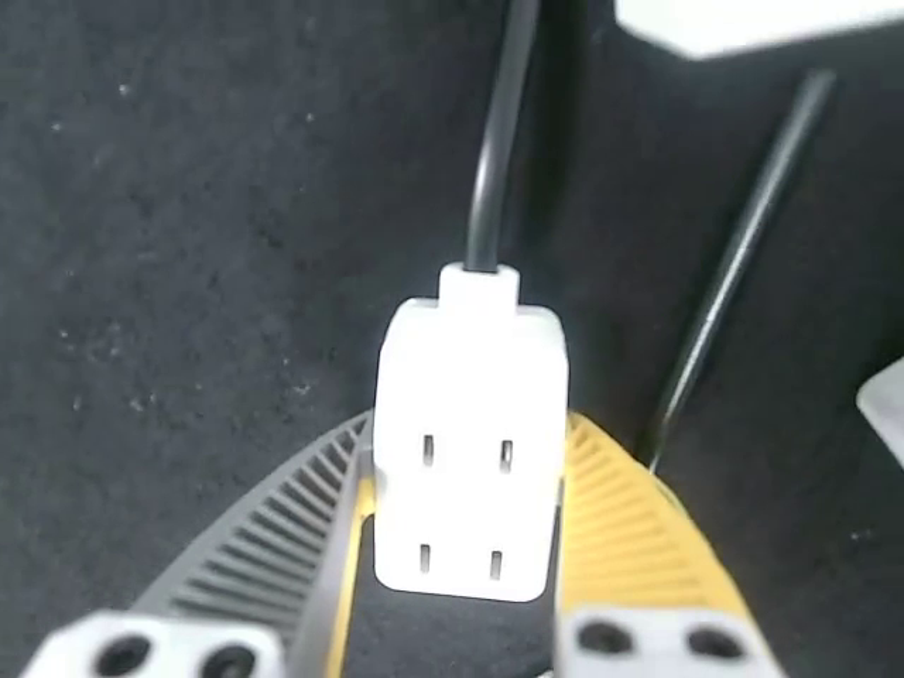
[INFO] grip width for the white plug at pixel (472,382): 2.9 cm
[INFO] the white plug at pixel (472,382) distance to camera: 9.5 cm
